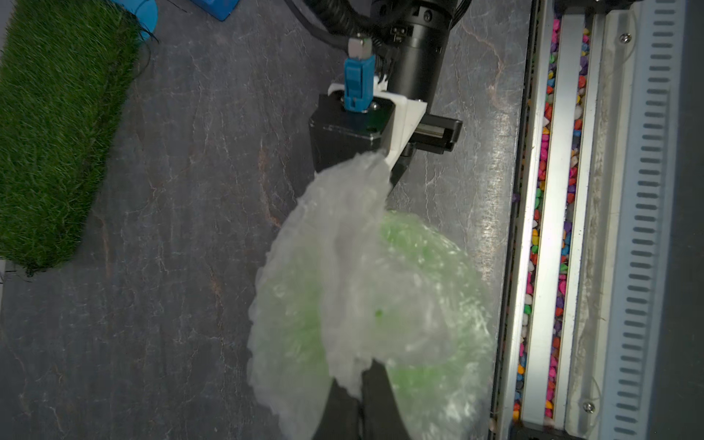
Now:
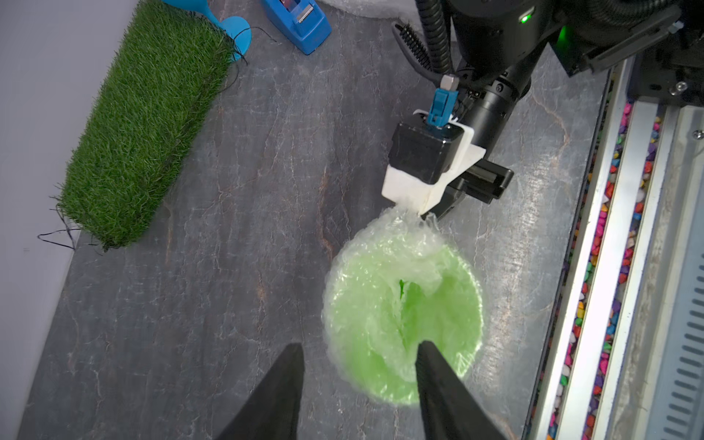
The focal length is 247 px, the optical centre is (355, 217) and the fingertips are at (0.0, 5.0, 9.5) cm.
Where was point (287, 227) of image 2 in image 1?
[231, 212]
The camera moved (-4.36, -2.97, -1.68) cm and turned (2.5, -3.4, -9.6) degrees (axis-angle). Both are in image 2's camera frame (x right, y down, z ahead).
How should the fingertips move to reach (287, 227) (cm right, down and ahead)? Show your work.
In image 1: (231, 212)
Lens distortion: small
Corrected for the turn = (231, 212) rotated by (-2.5, 3.4, 9.6) degrees = (251, 204)
Parallax in x = 251 − 287 = -36 px
Pixels from centre = 251 − 355 = -104 px
Depth = (focal length × move right − pixels from centre × move ahead) / parallax = (247 × (-4.36) − (-104) × (-1.68)) / (-36) = (-1076.92 − 174.72) / (-36) = -1251.64 / (-36) = 34.8 cm
Right of the camera = (x − centre x) × depth / focal length = (287 − 355) × 34.8 / 247 = -9.6 cm
Down from the camera = (y − centre y) × depth / focal length = (227 − 217) × 34.8 / 247 = 1.4 cm
From the fingertips = (right, down, depth) − fingertips = (-9.6, 1.4, 34.8) − (0.0, 5.0, 9.5) = (-9.6, -3.6, 25.3) cm
Between the fingers? no
